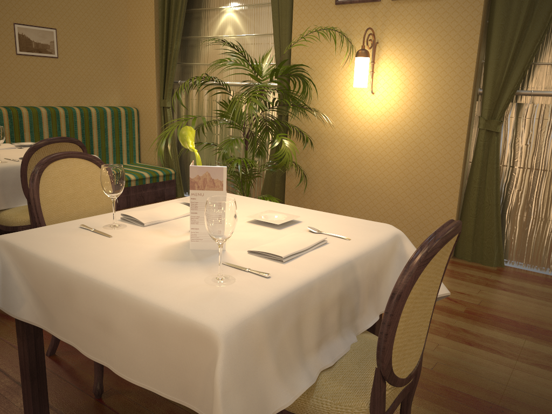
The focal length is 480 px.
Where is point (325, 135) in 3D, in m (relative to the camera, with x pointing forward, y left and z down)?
(4.37, -0.45, -0.65)

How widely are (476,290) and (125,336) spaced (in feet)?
8.82

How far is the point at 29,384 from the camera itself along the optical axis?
173cm

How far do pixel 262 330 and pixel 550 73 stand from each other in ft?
10.9

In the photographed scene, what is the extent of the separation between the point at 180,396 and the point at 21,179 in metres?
2.12

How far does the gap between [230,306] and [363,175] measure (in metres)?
3.24

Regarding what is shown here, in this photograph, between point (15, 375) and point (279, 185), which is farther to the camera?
point (279, 185)

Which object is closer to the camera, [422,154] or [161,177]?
[422,154]

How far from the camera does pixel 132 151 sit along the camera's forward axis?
5.79 metres

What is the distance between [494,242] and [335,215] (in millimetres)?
2201

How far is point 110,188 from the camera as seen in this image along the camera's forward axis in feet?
5.55

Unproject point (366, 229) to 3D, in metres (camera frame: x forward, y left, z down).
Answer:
(1.86, -0.35, 0.09)

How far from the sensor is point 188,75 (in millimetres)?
5541

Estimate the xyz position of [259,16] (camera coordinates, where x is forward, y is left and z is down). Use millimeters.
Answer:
(4844, 167, -1925)

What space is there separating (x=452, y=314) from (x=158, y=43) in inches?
171

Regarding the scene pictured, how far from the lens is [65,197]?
7.19ft

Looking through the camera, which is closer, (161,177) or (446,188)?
(446,188)

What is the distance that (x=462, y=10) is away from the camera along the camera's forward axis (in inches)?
139

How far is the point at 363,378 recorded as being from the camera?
136cm

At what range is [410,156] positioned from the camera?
3947mm

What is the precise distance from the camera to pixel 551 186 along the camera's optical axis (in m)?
3.55

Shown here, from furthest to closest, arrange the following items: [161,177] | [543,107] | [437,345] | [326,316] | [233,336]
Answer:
1. [161,177]
2. [543,107]
3. [437,345]
4. [326,316]
5. [233,336]

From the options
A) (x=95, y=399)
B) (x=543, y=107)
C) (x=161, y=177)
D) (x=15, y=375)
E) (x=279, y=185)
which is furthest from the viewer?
(x=161, y=177)
